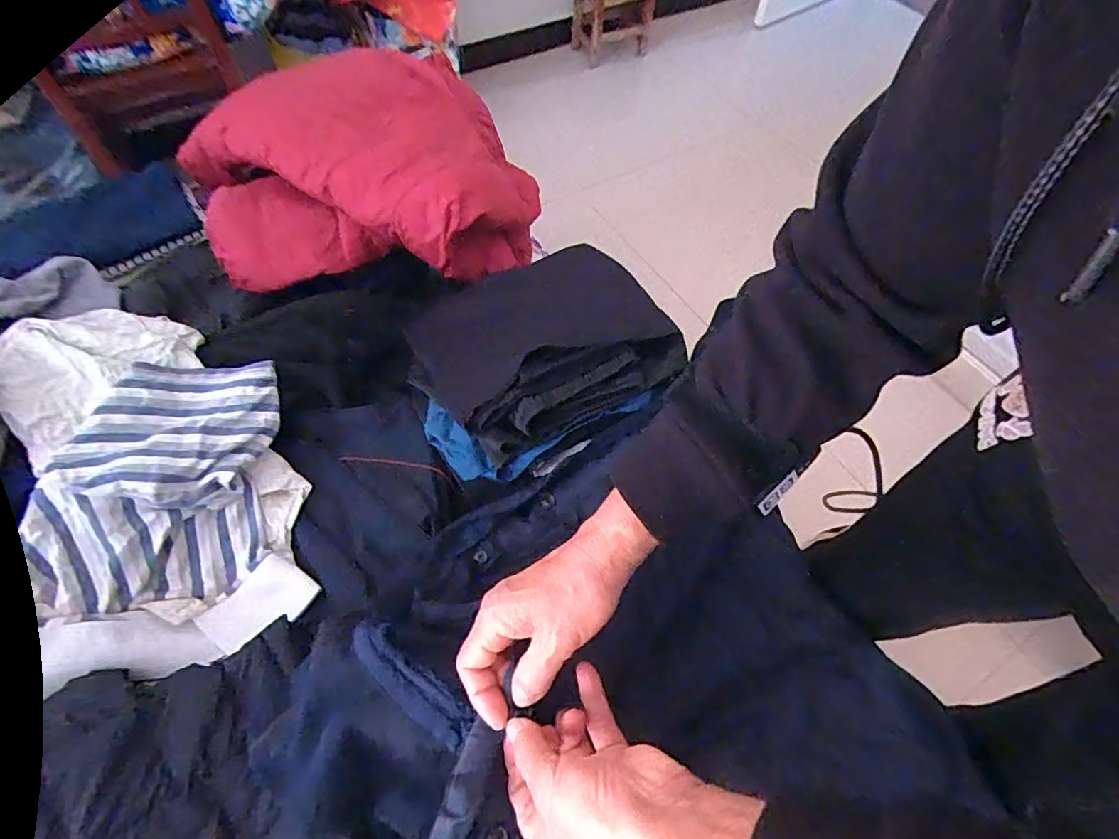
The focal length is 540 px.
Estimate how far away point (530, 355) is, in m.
0.597
